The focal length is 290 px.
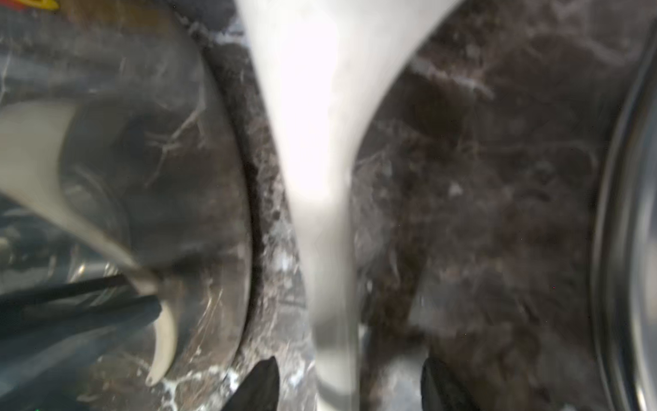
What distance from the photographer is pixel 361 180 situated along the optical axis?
103 millimetres

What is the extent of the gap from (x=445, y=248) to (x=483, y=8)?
0.07 m

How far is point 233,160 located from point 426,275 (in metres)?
0.09

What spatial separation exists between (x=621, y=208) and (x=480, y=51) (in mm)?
51

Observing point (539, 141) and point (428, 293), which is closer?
point (539, 141)

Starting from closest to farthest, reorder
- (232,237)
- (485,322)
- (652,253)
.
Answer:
(652,253)
(485,322)
(232,237)

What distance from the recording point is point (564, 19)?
6.8 centimetres

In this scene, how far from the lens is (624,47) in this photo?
63 mm

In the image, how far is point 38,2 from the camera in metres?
0.09

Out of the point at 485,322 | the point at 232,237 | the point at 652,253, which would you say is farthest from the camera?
the point at 232,237

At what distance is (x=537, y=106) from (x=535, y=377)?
7.2 cm

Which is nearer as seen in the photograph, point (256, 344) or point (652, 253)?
point (652, 253)

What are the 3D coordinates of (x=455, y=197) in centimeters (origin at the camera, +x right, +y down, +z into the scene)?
(4.0, -0.2, 8.7)

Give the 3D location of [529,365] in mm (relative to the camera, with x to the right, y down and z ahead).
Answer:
(59, 44, 81)

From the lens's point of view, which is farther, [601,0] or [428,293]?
[428,293]

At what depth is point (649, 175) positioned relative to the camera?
0.06 m

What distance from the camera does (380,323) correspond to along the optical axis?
107mm

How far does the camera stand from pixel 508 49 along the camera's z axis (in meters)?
0.07

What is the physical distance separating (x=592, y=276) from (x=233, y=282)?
0.12 m

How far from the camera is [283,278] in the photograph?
130mm

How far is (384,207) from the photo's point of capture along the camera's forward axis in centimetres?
10.0

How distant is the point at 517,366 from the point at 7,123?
0.504ft

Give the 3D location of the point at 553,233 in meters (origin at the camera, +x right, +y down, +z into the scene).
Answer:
(0.061, 0.007, 0.074)
